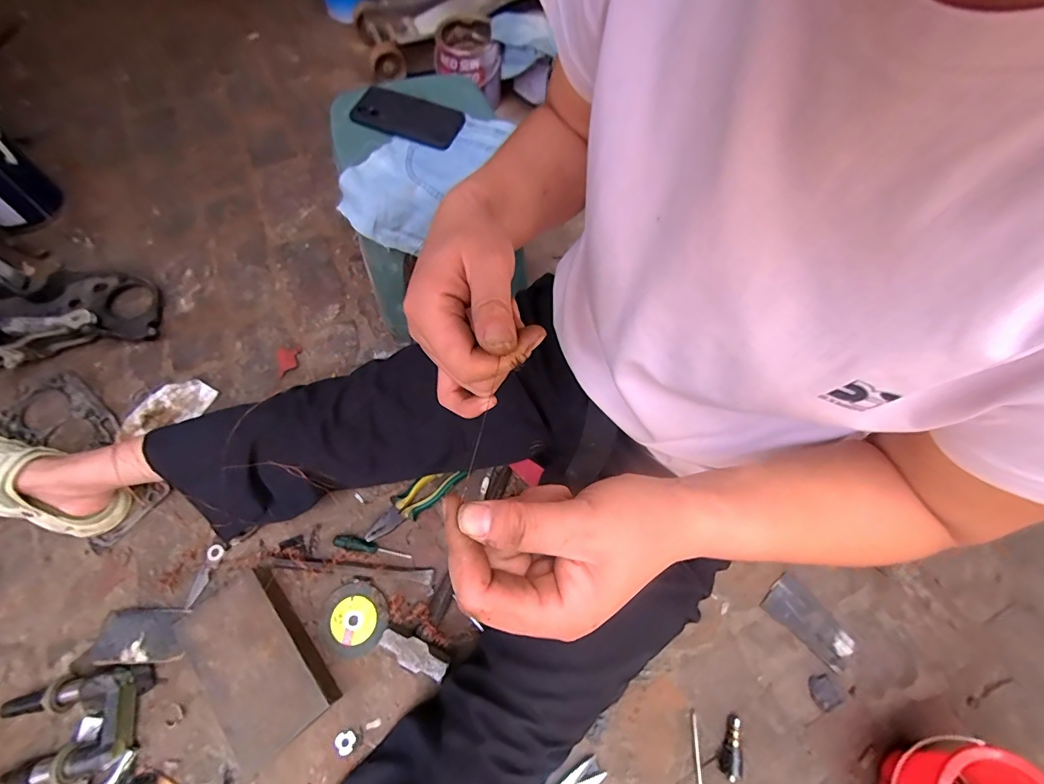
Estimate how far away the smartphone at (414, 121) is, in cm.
62.9
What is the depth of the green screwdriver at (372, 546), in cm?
71.2
